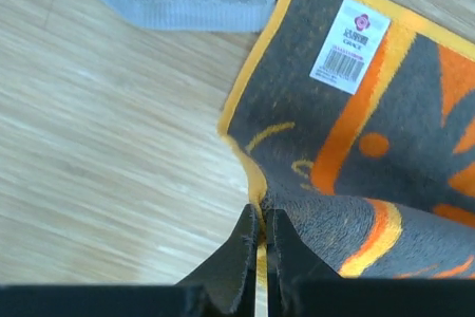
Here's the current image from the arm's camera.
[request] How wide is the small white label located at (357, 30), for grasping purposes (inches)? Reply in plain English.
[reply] The span of the small white label located at (357, 30) from edge to edge is 1.2 in.
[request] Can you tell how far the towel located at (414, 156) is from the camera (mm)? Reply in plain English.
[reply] The estimated depth of the towel located at (414, 156) from the camera is 274 mm.
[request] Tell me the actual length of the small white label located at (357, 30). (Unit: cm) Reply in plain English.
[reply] Measured along its longest side, the small white label located at (357, 30) is about 4.8 cm.
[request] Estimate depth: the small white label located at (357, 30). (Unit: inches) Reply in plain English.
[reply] The small white label located at (357, 30) appears at a camera distance of 9.4 in.
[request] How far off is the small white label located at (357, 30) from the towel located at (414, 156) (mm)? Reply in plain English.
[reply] Measured point to point, the towel located at (414, 156) and the small white label located at (357, 30) are 92 mm apart.
